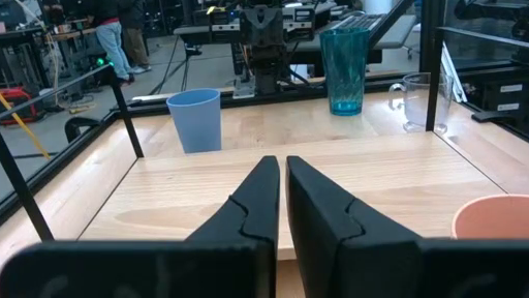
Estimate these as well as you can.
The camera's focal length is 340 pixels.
If the image were flipped horizontally, which would be further left, the orange cup at 502,215 or the blue cup at 194,106? Return JSON. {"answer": "the orange cup"}
Would cropping away the right half of this picture keep the orange cup at 502,215 in view? Return JSON. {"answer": "no"}
Suppose you skip the orange cup at 502,215 except when it is nearer the camera than the blue cup at 194,106. Do you skip the orange cup at 502,215? Return JSON. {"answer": "no"}
